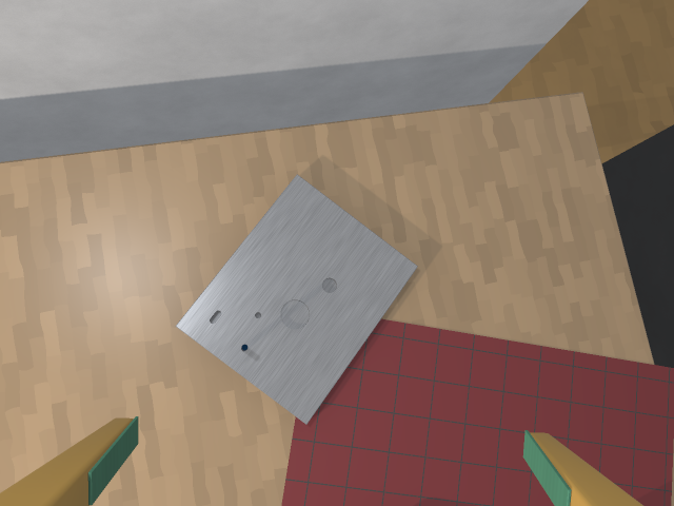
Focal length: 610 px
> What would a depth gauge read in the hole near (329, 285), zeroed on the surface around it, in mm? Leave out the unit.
3
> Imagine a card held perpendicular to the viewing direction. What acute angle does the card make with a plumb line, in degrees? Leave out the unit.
76
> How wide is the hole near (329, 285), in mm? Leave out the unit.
12
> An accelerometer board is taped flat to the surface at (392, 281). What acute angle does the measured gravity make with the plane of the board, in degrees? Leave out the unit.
90
